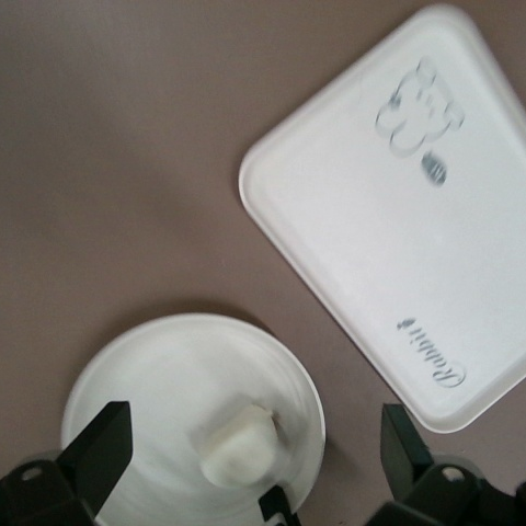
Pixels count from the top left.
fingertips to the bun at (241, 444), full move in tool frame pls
Left: 0.024 meters, down: 0.099 meters and forward: 0.175 meters.

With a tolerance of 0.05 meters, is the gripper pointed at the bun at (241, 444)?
Nope.

